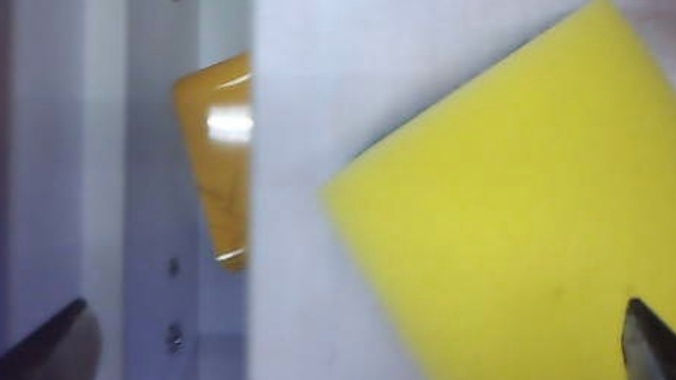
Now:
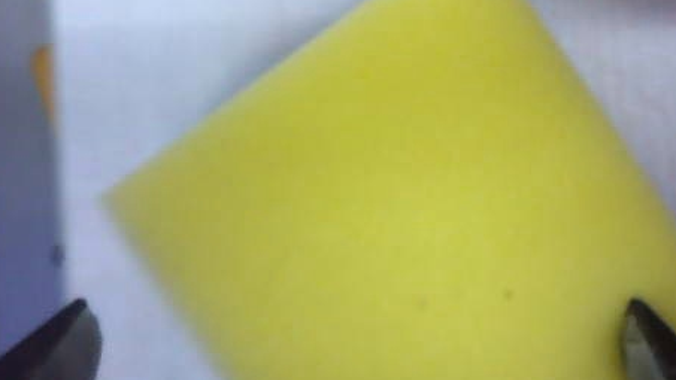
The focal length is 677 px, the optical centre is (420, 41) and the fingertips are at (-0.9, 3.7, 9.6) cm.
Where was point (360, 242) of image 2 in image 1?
[514, 238]
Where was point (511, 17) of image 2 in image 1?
[641, 67]
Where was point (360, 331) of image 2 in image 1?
[513, 309]
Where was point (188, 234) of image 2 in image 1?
[382, 224]
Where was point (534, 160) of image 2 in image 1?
[659, 181]
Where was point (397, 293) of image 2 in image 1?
[544, 280]
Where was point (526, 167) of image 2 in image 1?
[651, 186]
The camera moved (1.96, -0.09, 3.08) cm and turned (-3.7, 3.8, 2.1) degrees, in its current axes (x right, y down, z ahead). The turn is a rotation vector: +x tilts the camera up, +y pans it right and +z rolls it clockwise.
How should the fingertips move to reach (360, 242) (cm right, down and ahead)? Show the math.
In image 1: (514, 238)
Lens distortion: small
Without the rotation = (514, 238) rotated by (3.7, -3.8, -2.1) degrees = (474, 187)
Disparity in x = 474 - 360 = 114 px
Pixels from centre = 474 - 420 = 54 px
Depth = (focal length × move right - pixels from centre × move ahead) / disparity = (677 × 1.96 - 54 × 3.08) / 114 = (1326.92 - 166.32) / 114 = 1160.6 / 114 = 10.2 cm
Right of the camera = (x - centre x) × depth / focal length = (360 - 420) × 10.2 / 677 = -0.9 cm
Down from the camera = (y - centre y) × depth / focal length = (242 - 41) × 10.2 / 677 = 3.0 cm
From the fingertips = (right, down, depth) - fingertips = (-0.9, 3.0, 10.2) - (-0.9, 3.7, 9.6) = (0.0, -0.7, 0.6) cm
Between the fingers? maybe
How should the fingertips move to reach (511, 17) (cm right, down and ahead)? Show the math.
In image 1: (641, 67)
Lens distortion: small
Without the rotation = (641, 67) rotated by (3.7, -3.8, -2.1) degrees = (592, 16)
Disparity in x = 592 - 511 = 81 px
Pixels from centre = 592 - 420 = 172 px
Depth = (focal length × move right - pixels from centre × move ahead) / disparity = (677 × 1.96 - 172 × 3.08) / 81 = (1326.92 - 529.76) / 81 = 797.16 / 81 = 9.8 cm
Right of the camera = (x - centre x) × depth / focal length = (511 - 420) × 9.8 / 677 = 1.3 cm
Down from the camera = (y - centre y) × depth / focal length = (17 - 41) × 9.8 / 677 = -0.3 cm
From the fingertips = (right, down, depth) - fingertips = (1.3, -0.3, 9.8) - (-0.9, 3.7, 9.6) = (2.2, -4.0, 0.2) cm
Between the fingers? no
